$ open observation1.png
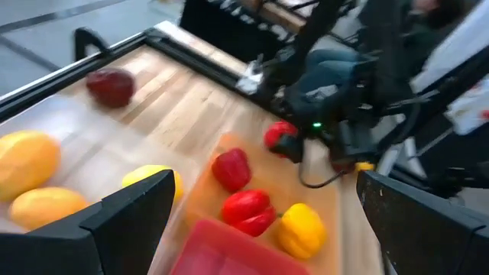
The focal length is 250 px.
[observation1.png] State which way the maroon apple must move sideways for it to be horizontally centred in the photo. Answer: Right
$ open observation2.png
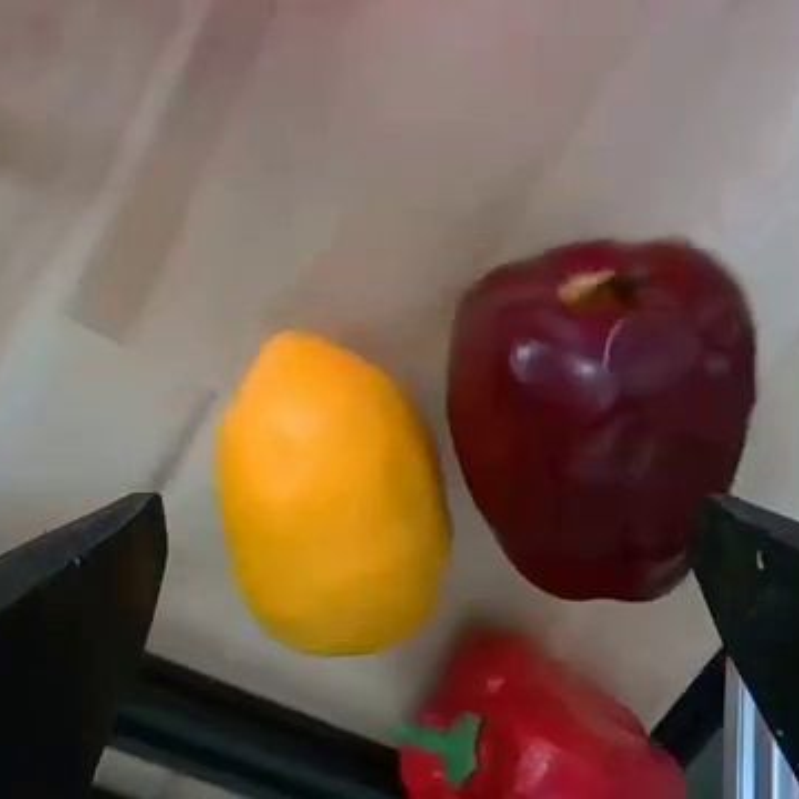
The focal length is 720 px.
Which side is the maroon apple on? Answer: Right
